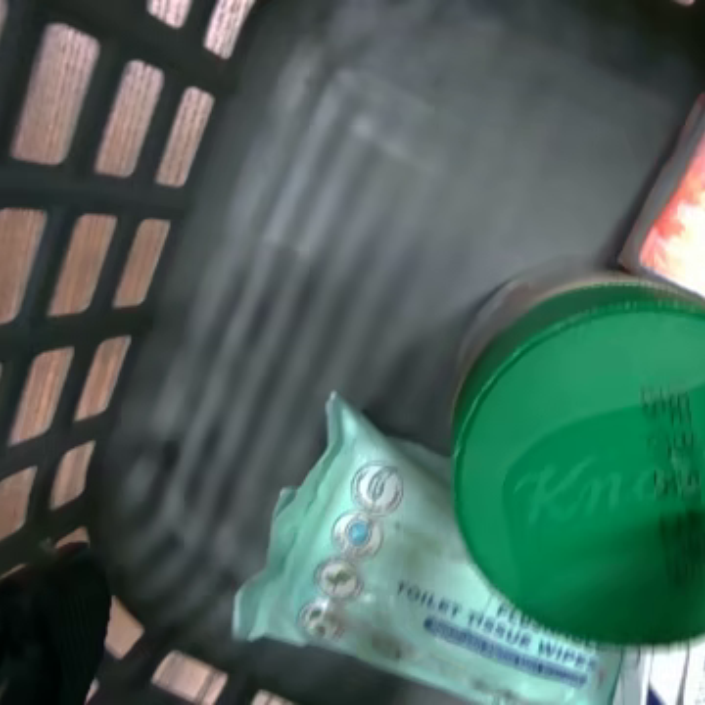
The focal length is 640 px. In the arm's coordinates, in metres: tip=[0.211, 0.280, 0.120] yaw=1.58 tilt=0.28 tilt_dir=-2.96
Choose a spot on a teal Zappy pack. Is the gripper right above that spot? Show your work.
Teal Zappy pack: at (371, 590)
Where the gripper would land: (450, 406)
Offset right in the image ≈ -0.021 m
Offset up in the image ≈ -0.047 m
Image right, in the arm's axes = (cos(yaw), sin(yaw)) = (cos(1.58), sin(1.58)) = (-0.009, 1.000)
Image up, in the arm's axes = (-sin(yaw), cos(yaw)) = (-1.000, -0.009)
Move = offset right × image right + offset up × image up = -0.021 × (-0.009, 1.000) + (-0.047) × (-1.000, -0.009) = (0.047, -0.021) m
Goal = tip + move = (0.211, 0.280) + (0.047, -0.021) = (0.258, 0.259) m
Length of the move = √(0.047² + (-0.021)²) = 0.051 m
Lined up (within 0.02 m)? 0.051 ≥ 0.02, so no
